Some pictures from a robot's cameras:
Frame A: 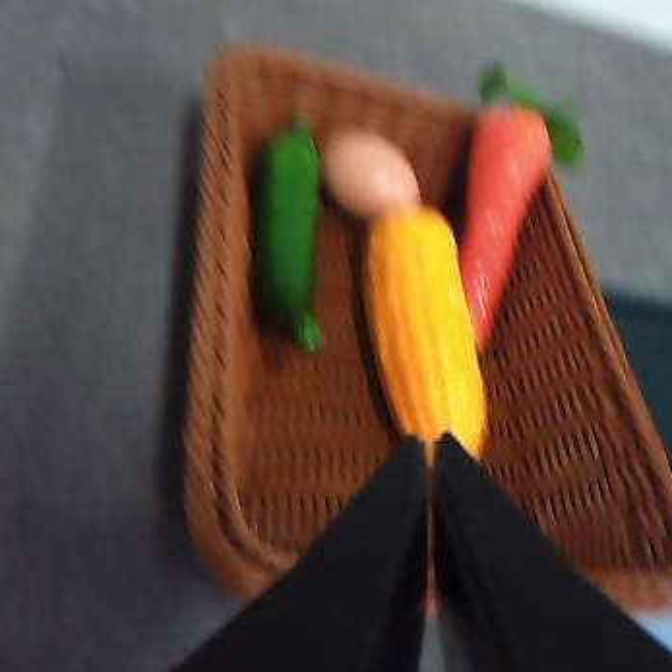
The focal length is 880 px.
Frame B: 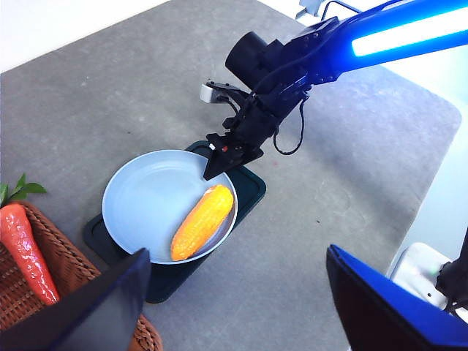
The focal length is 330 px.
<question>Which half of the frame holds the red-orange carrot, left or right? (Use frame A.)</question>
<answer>right</answer>
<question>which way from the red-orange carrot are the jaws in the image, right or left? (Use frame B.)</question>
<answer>right</answer>
